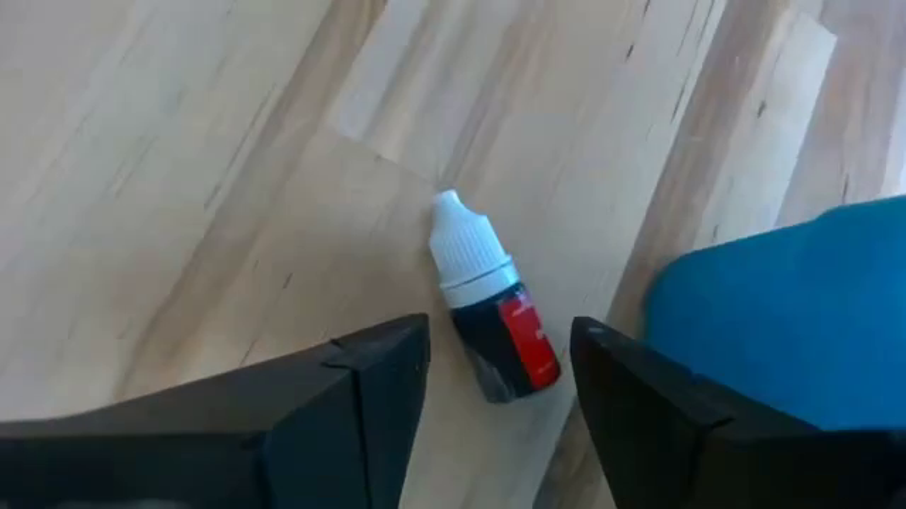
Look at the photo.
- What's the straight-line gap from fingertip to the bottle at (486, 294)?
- ~1.8 centimeters
